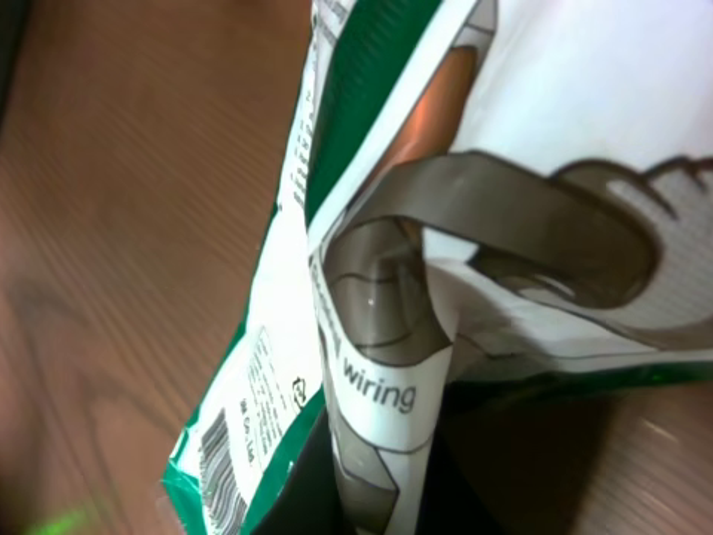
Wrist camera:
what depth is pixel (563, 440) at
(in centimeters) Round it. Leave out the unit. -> 13
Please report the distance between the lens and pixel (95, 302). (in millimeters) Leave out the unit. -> 259
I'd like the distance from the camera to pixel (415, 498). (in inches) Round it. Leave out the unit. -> 3
